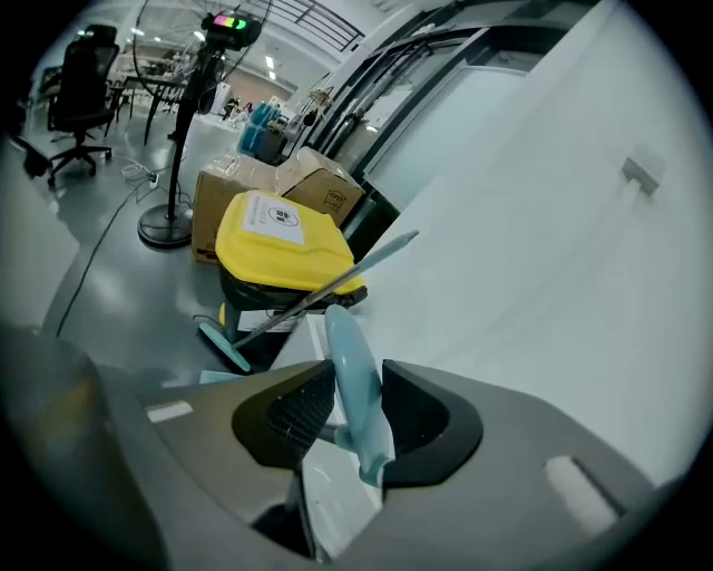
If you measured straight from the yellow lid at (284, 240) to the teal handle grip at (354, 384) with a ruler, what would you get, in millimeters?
About 348 millimeters apart.

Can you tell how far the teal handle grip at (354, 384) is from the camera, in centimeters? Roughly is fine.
That's 10 centimeters.

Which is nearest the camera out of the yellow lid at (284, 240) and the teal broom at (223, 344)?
Going with the yellow lid.

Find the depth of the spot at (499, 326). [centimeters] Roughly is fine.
I'd estimate 25 centimeters.

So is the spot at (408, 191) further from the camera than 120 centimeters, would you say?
No

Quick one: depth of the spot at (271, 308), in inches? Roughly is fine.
It's about 15 inches away.

